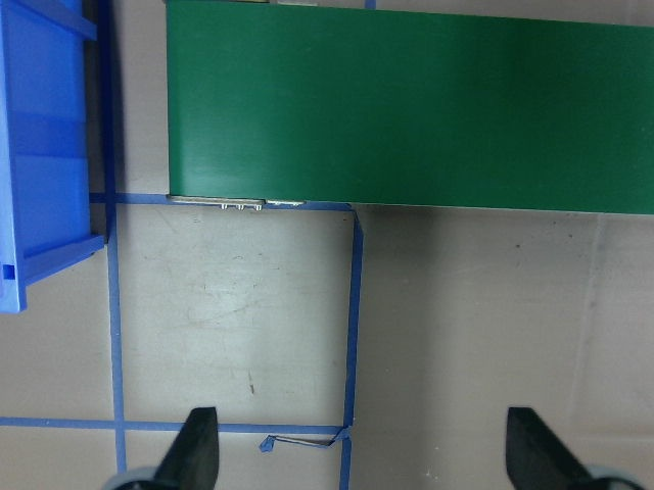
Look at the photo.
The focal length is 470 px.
Q: Is distance camera to the point at (35, 326) smaller than 30 cm? Write 1 for yes and 0 for no.
A: 0
Q: Need to know the nearer one: the point at (179, 287) or the point at (13, 134).
A: the point at (13, 134)
Q: Order the point at (509, 331) and the point at (53, 125) by distance to the camera: which is closest?
A: the point at (53, 125)
Q: Please report the distance between the lens and the point at (217, 235). No need to be exact.
A: about 46 cm
Q: Find the distance between the point at (51, 297) and the camera. No need to be exact.
A: about 47 cm
